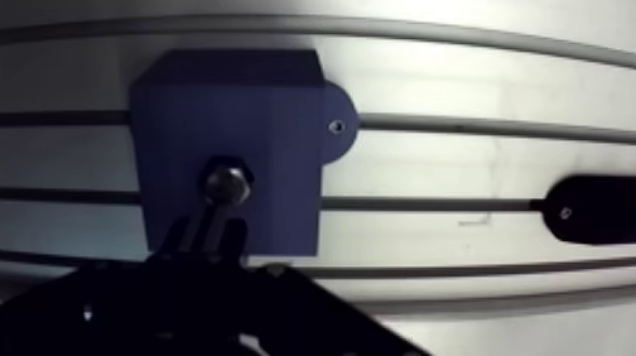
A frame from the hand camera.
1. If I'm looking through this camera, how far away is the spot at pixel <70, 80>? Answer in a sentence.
The spot at pixel <70, 80> is at a depth of 9.2 inches.
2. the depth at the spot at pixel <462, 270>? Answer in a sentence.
Looking through the camera, the spot at pixel <462, 270> is about 12.1 inches away.
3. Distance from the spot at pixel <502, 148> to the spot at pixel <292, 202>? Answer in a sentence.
The spot at pixel <502, 148> lies at a distance from the spot at pixel <292, 202> of about 5.5 inches.
